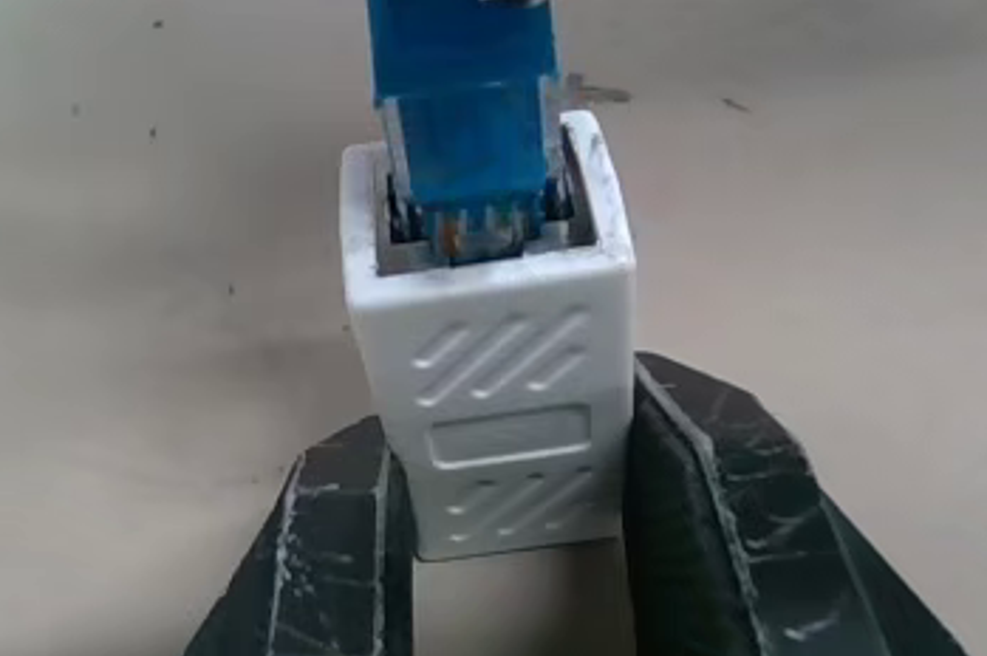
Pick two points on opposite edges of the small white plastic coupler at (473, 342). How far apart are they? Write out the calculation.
Real size ≈ 2.0 cm
Endpoints: (363, 359), (631, 318)
Size in pixels = √((631 - 363)² + (359 - 318)²) = 271 px
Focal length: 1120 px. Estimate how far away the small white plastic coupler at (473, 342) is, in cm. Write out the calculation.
Depth = focal length · real size / size in pixels = 1120 · 2.0 / 271 = 8.3 cm
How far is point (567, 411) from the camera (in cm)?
8.7
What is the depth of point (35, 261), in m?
0.124
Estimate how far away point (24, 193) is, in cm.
13.0
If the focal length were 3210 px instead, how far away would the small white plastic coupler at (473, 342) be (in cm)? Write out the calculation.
Depth = focal length · real size / size in pixels = 3210 · 2.0 / 271 = 23.7 cm
